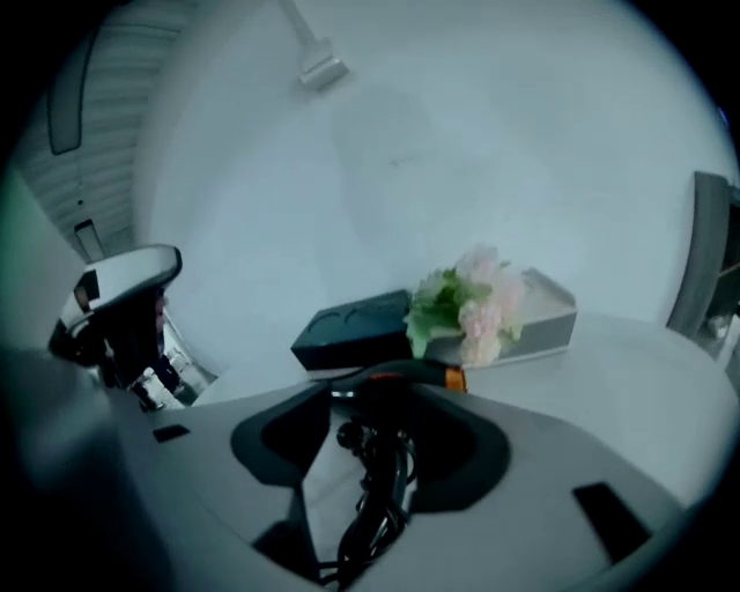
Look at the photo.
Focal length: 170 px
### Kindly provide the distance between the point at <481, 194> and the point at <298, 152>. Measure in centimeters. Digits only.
38.7

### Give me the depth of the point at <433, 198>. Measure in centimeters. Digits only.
28.6

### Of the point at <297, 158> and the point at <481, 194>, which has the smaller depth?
point at <481, 194>

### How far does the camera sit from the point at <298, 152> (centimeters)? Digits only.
30.8

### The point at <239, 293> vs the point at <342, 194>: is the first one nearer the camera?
no

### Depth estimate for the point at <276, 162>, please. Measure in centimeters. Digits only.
33.2

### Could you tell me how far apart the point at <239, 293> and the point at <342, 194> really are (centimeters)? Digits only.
58.7

